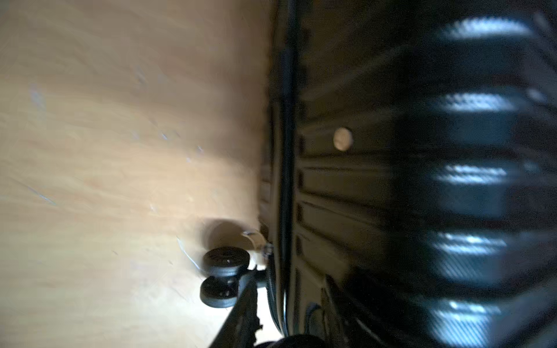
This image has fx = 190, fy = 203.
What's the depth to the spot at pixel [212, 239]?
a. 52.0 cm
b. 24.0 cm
b.
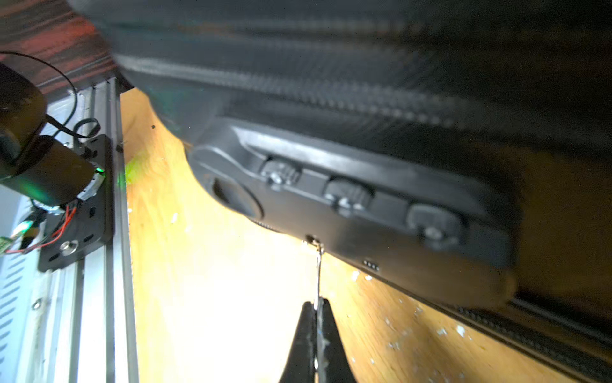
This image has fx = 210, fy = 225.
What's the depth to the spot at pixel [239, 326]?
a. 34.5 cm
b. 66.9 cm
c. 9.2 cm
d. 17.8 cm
d.
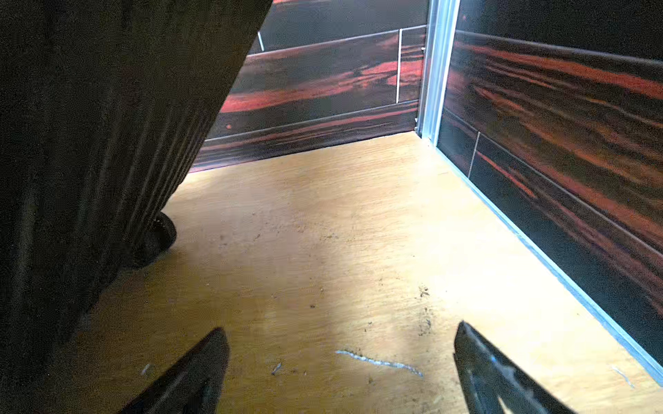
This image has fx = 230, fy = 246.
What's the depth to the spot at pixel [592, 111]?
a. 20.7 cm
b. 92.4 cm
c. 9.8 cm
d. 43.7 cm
a.
